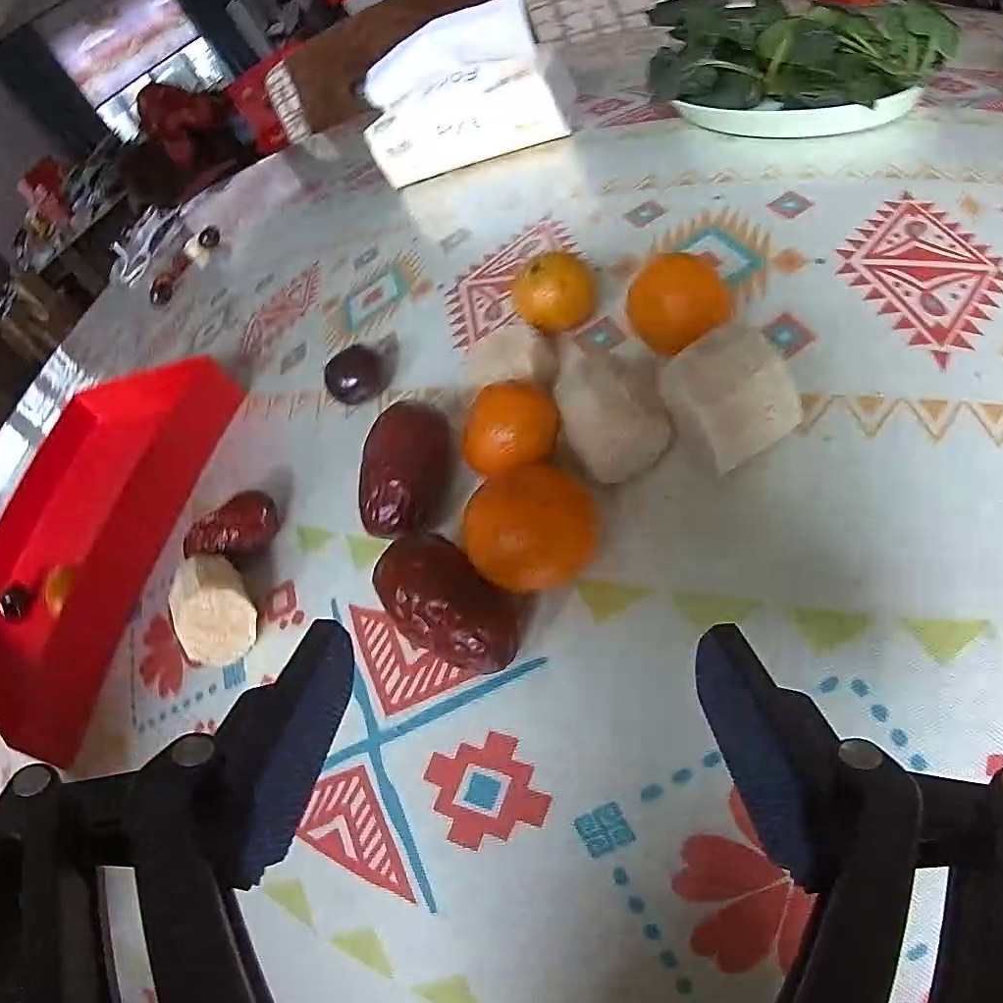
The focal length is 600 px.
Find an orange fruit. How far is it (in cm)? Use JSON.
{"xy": [528, 531], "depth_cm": 15.4}
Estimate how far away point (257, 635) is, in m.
0.21
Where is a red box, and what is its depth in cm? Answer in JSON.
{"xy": [80, 504], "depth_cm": 34.4}
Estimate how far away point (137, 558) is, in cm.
25.5
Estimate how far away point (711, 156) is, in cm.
28.0
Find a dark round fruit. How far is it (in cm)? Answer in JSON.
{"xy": [359, 372], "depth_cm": 24.8}
